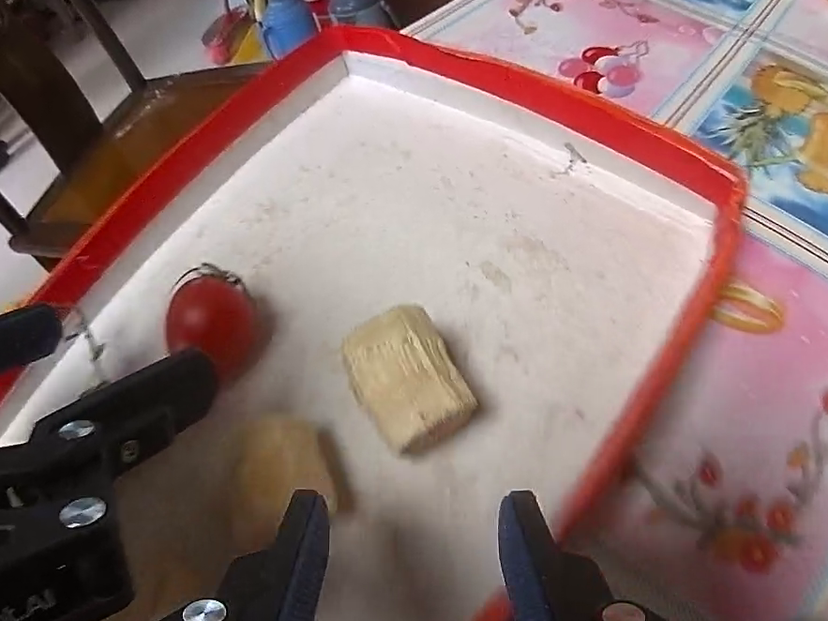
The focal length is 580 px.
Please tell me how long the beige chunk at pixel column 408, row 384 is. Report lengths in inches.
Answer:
1.5
